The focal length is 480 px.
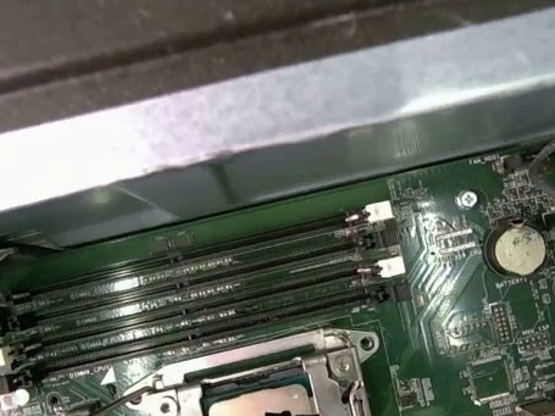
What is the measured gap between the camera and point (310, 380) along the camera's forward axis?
0.591ft

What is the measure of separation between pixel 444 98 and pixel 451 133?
10.2 centimetres

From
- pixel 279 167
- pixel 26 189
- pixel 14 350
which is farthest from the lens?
pixel 14 350

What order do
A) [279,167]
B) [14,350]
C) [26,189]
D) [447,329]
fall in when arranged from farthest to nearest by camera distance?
1. [447,329]
2. [14,350]
3. [279,167]
4. [26,189]

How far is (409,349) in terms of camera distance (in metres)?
0.190

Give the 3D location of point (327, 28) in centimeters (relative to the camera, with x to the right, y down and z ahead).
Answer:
(0.4, -1.6, 4.4)

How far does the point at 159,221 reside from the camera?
189 millimetres

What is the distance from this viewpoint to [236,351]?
0.609 ft

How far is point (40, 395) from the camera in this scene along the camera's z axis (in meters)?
0.183

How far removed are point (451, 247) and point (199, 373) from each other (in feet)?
0.369

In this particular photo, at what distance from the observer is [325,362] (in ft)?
0.594

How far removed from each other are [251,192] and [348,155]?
3.9 centimetres

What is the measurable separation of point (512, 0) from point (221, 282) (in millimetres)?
156

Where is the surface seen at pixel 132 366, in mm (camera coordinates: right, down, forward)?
(-57, 63, 185)

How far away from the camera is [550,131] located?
192mm

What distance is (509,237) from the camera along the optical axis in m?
0.189

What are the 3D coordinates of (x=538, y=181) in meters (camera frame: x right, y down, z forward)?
(0.098, -0.010, 0.183)

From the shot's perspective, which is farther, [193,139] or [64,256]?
[64,256]

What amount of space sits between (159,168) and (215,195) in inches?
4.13

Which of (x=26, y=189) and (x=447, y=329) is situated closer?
(x=26, y=189)

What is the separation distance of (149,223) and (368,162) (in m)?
0.088

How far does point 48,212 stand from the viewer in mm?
137
